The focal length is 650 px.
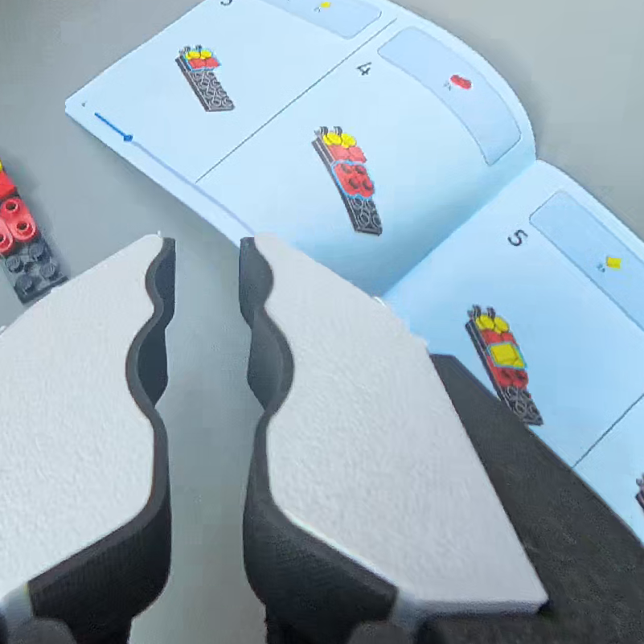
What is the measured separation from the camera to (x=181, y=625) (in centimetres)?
17.1

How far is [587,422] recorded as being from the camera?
8.07 inches

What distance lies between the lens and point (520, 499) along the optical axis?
8.0 centimetres

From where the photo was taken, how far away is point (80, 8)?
0.22 meters

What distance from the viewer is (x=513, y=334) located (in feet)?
0.68

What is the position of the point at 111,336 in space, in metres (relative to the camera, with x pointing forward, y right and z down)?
(0.093, -0.032, 0.002)

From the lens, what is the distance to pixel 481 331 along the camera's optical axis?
206mm

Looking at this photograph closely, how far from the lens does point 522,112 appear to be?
0.715 feet

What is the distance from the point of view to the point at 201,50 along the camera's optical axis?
0.712ft

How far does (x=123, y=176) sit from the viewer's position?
0.20 m
